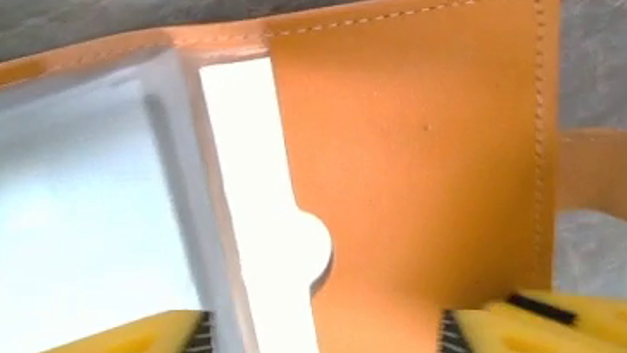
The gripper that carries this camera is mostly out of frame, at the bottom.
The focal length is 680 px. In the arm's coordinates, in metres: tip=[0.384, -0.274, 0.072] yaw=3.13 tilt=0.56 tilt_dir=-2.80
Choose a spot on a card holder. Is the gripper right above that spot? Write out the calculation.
Card holder: at (414, 157)
Going straight down, the gripper lands at: (204, 212)
Offset right in the image ≈ 0.043 m
Offset up in the image ≈ 0.006 m
Image right, in the arm's axes = (cos(yaw), sin(yaw)) = (cos(3.13), sin(3.13)) = (-1.000, 0.012)
Image up, in the arm's axes = (-sin(yaw), cos(yaw)) = (-0.012, -1.000)
Move = offset right × image right + offset up × image up = 0.043 × (-1.000, 0.012) + 0.006 × (-0.012, -1.000) = (-0.043, -0.005) m
New position = tip + move = (0.384, -0.274) + (-0.043, -0.005) = (0.341, -0.279) m
Distance to move = √((-0.043)² + (-0.005)²) = 0.043 m
Lined up (within 0.02 m)? 0.043 ≥ 0.02, so no
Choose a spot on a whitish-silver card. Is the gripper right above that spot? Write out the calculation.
Whitish-silver card: at (260, 193)
Going straight down, the gripper lands at: (204, 212)
Offset right in the image ≈ 0.011 m
Offset up in the image ≈ 0.002 m
Image right, in the arm's axes = (cos(yaw), sin(yaw)) = (cos(3.13), sin(3.13)) = (-1.000, 0.012)
Image up, in the arm's axes = (-sin(yaw), cos(yaw)) = (-0.012, -1.000)
Move = offset right × image right + offset up × image up = 0.011 × (-1.000, 0.012) + 0.002 × (-0.012, -1.000) = (-0.011, -0.002) m
New position = tip + move = (0.384, -0.274) + (-0.011, -0.002) = (0.373, -0.276) m
Distance to move = √((-0.011)² + (-0.002)²) = 0.011 m
Lined up (within 0.02 m)? 0.011 < 0.02, so yes
